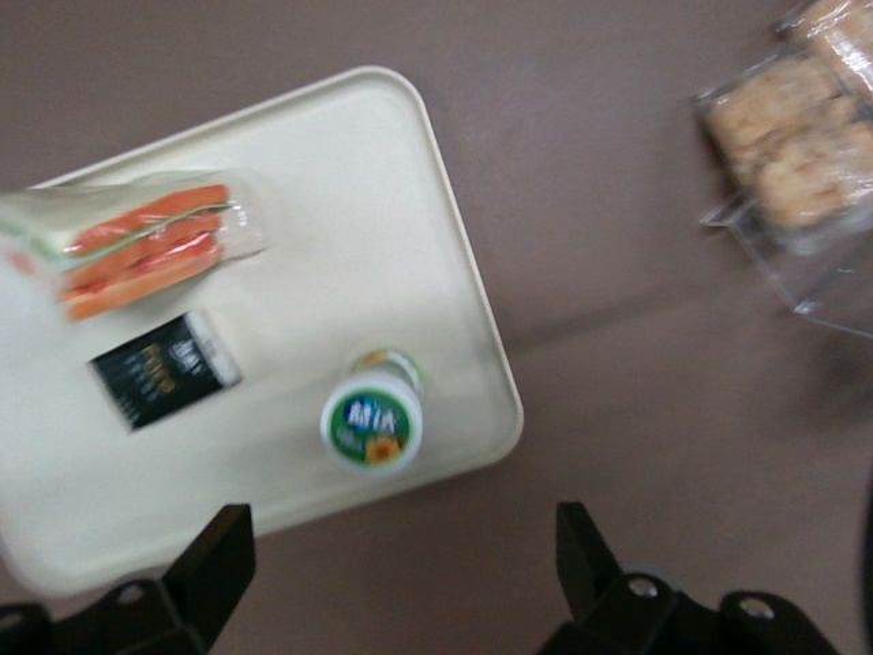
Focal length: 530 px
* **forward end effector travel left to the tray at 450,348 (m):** 0.207
